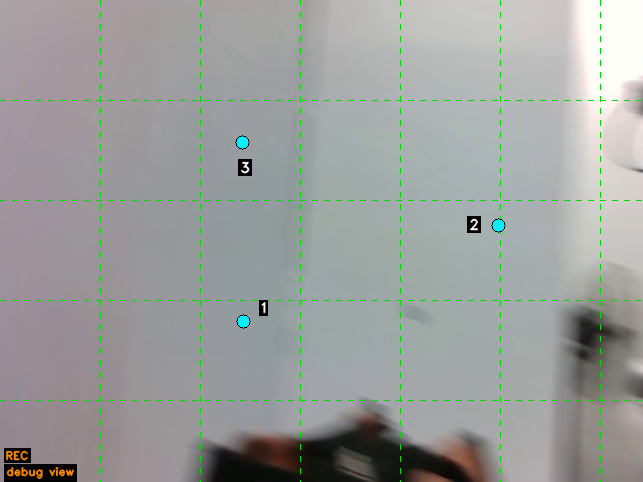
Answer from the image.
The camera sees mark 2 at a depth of eighty-six centimetres.
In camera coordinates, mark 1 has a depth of eighty-five centimetres.
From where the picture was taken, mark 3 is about eighty-two centimetres away.
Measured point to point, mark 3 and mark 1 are twenty-five centimetres apart.
